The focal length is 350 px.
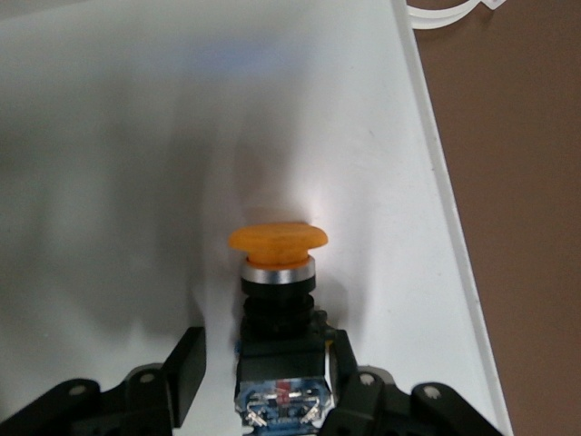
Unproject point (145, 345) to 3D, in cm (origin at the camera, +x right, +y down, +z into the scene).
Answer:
(-6.6, 5.7, 15.7)

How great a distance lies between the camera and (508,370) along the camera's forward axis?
0.398 metres

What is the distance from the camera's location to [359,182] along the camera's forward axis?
16.2cm

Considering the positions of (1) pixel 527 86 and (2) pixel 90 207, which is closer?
(2) pixel 90 207

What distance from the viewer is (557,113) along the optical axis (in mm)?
380

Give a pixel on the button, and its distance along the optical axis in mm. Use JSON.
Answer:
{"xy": [277, 239], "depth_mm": 134}

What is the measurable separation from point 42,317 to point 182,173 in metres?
0.088

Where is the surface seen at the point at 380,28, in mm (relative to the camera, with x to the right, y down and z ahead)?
(40, -87, 159)

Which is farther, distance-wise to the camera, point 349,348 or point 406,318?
point 406,318

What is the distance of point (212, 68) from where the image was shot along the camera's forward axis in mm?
152

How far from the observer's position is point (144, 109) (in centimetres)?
15.0

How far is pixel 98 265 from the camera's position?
0.152m

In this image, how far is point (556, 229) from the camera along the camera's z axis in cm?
39.1

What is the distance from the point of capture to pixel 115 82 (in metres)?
0.148

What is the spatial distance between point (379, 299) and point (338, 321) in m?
0.022

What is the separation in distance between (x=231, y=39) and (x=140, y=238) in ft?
0.314

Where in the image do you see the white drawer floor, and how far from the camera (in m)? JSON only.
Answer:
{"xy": [137, 182], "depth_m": 0.152}

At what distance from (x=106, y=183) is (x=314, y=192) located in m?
0.091
